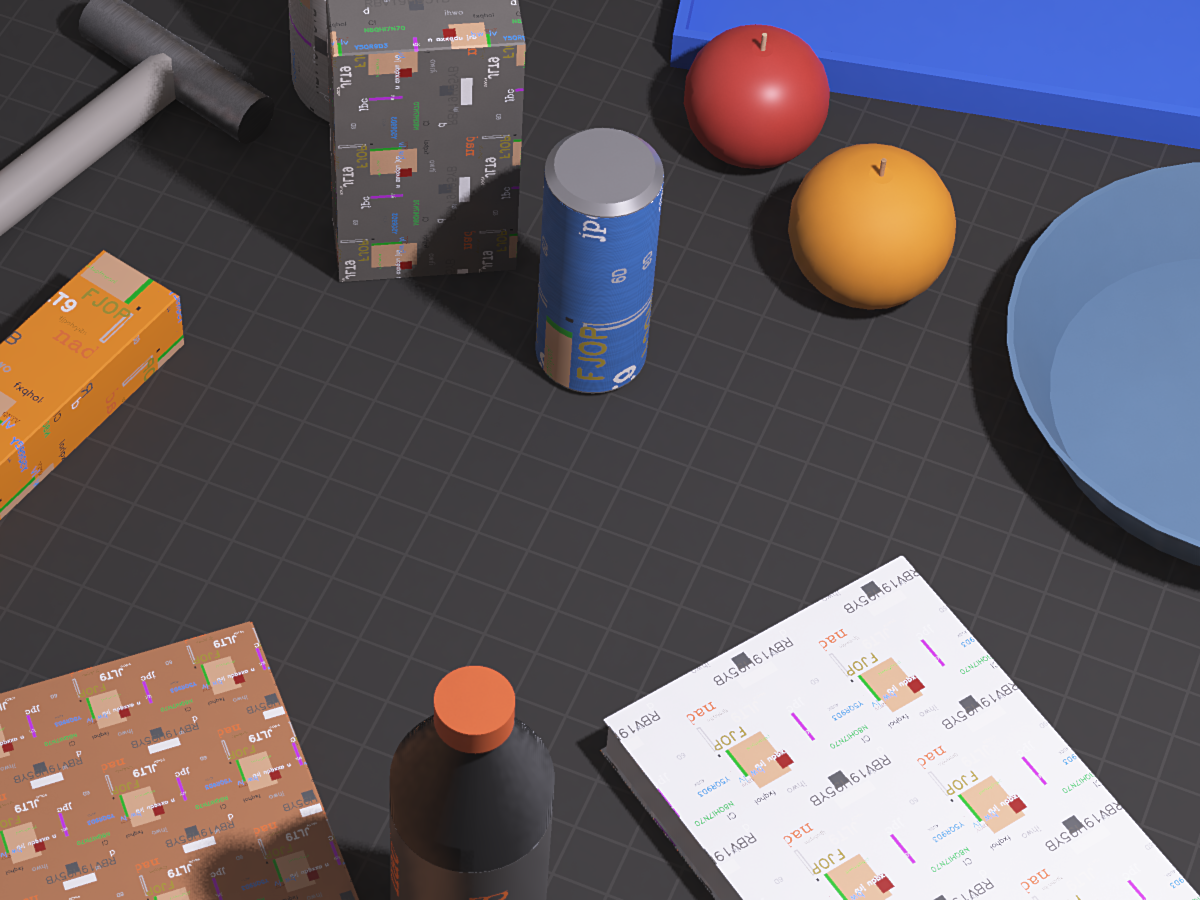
Pixel (x=1073, y=874) lies at roughly 1.28 metres from the camera.
The estimated depth of the bottle @ (x=471, y=798) from the camera is 1.15 metres.
The vector from the box @ (x=425, y=135) to the bottle @ (x=471, y=798) has a length of 0.38 metres.
Of pixel (x=1182, y=8) and pixel (x=1002, y=804), the more remote from the camera is pixel (x=1182, y=8).
In this image, the depth of the box @ (x=425, y=135) is roughly 1.41 metres.
The camera depth at the can @ (x=597, y=258) is 1.37 metres.
The distance from the camera to pixel (x=774, y=249) is 1.51 metres.
